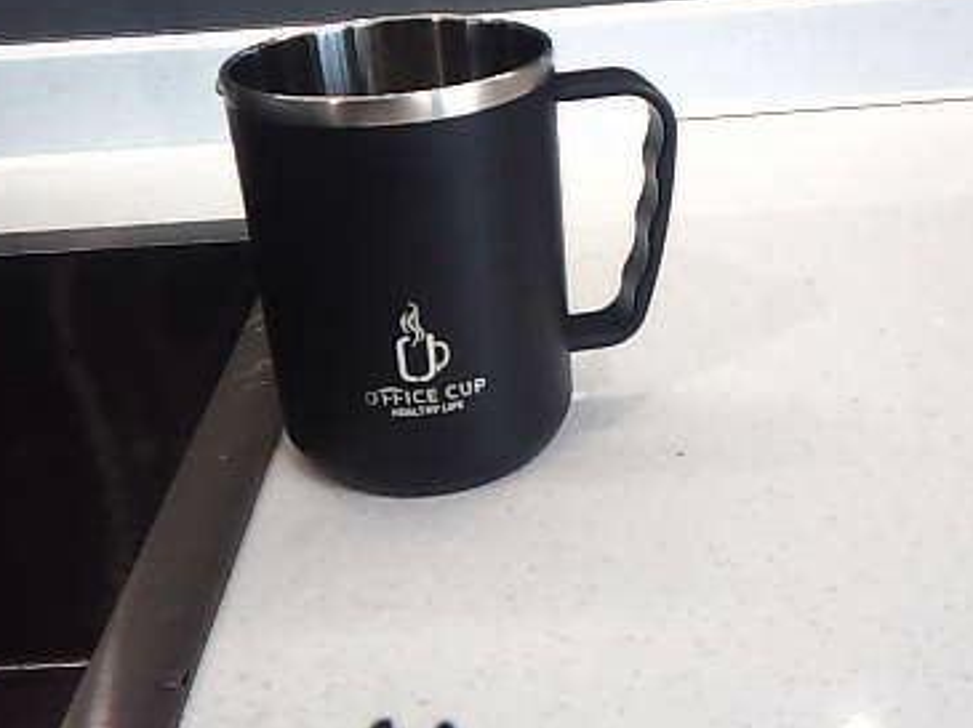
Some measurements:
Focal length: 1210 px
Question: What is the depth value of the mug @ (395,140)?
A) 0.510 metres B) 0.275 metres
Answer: B)

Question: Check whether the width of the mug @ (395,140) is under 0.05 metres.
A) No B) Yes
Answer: A)

